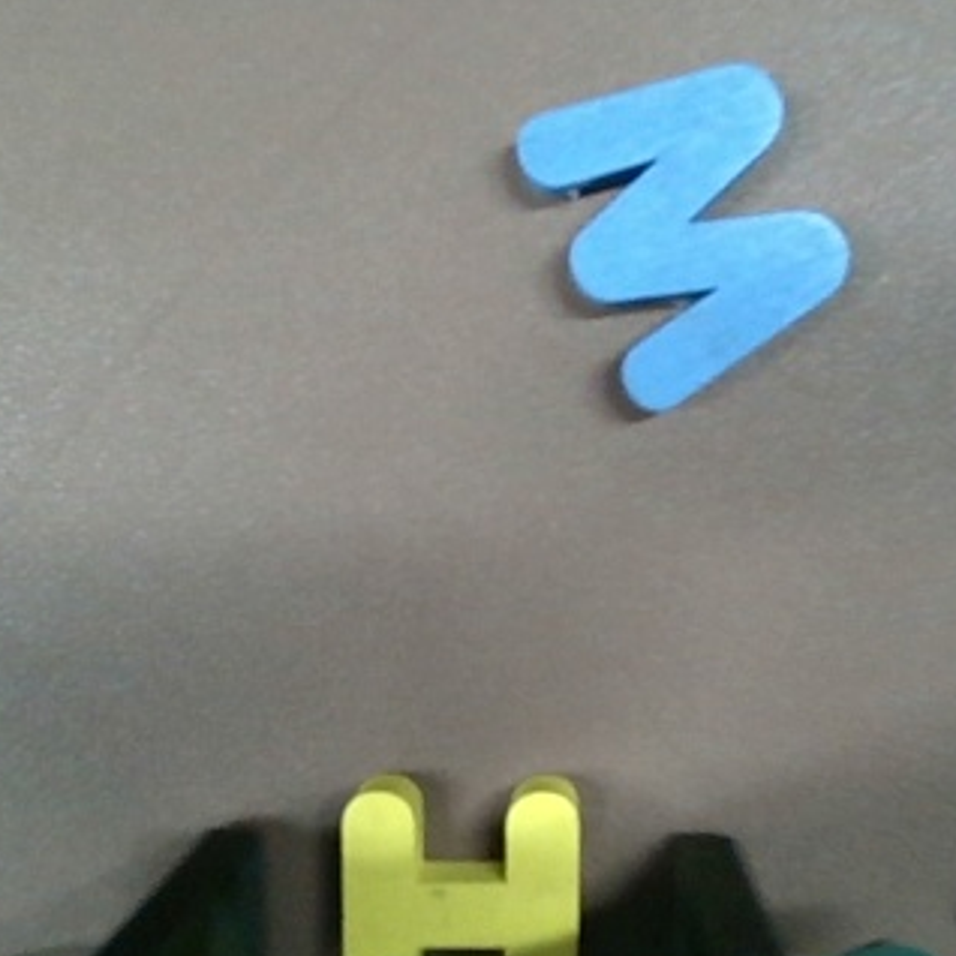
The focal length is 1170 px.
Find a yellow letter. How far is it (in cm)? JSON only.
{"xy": [407, 903], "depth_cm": 14.4}
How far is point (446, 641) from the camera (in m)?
0.150
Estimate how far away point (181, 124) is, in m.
0.146
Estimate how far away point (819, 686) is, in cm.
15.0
